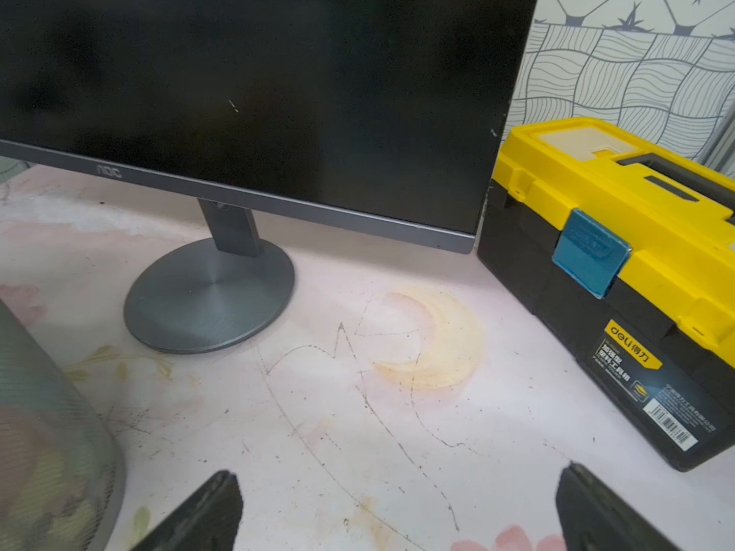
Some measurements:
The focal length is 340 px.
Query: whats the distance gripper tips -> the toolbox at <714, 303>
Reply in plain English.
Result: From the end effector fingertips to the toolbox at <714, 303> it is 0.278 m.
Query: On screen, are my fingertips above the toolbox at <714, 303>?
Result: No.
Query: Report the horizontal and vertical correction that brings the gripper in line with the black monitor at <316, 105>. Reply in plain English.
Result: Lining up the fingers on the black monitor at <316, 105> means moving them 0.052 m to the left and 0.088 m up.
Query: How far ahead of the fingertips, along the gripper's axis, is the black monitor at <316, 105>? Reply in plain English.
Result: The fingertips would draw even with the black monitor at <316, 105> after a forward move of 0.182 m.
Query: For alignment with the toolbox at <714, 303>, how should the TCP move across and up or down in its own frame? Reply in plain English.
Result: The sideways and vertical offset from the gripper's axis to the toolbox at <714, 303> is 0.228 m to the right and 0.030 m down.
